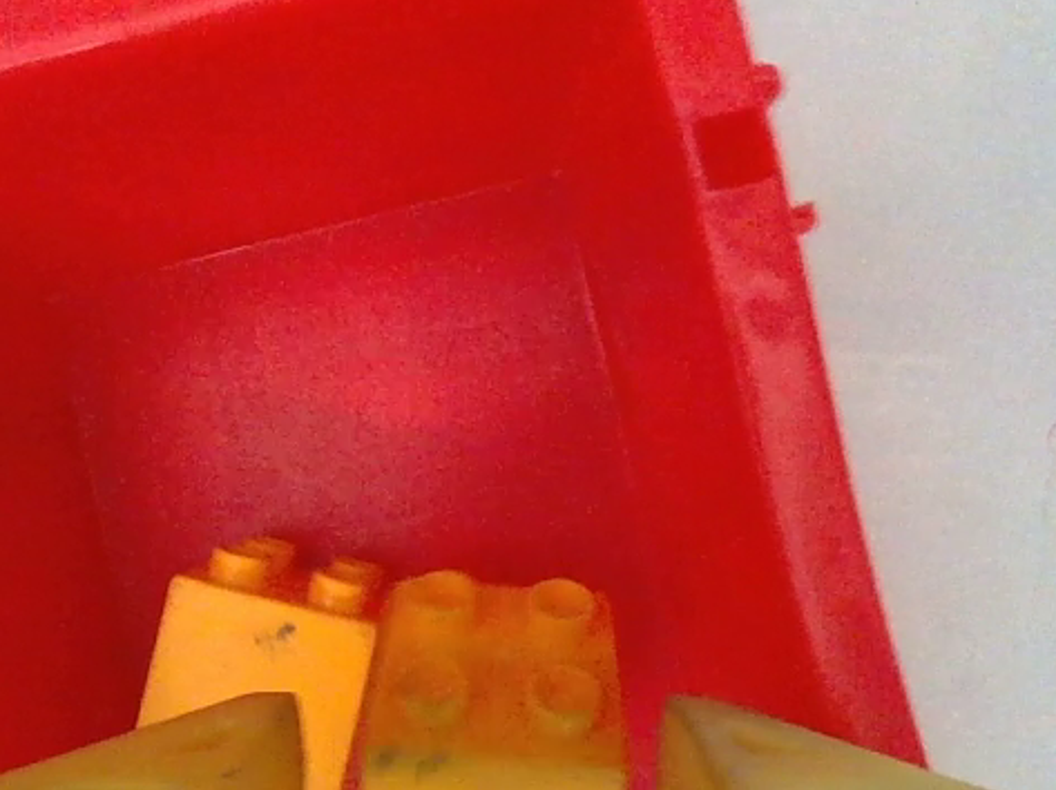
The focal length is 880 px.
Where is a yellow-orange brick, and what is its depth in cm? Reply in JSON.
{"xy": [498, 759], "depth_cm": 10.2}
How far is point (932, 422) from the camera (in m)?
0.16
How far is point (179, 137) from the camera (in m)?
0.11
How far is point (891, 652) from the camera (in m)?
0.08
